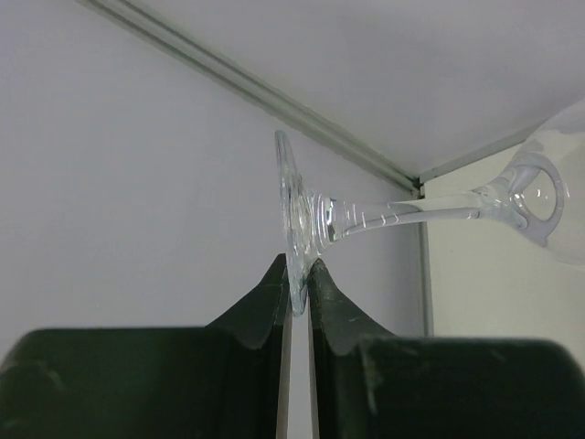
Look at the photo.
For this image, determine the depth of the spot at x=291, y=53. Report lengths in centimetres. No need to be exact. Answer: Approx. 53 centimetres.
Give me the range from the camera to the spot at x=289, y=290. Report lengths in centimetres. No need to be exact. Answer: Approx. 11 centimetres.
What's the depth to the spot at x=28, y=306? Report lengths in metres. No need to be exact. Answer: Approx. 0.33 metres.
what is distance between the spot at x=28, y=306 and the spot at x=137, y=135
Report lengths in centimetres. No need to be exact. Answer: Approx. 22 centimetres.
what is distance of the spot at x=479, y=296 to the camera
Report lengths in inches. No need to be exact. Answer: Approx. 22 inches.
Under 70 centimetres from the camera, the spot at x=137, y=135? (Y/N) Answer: Y.
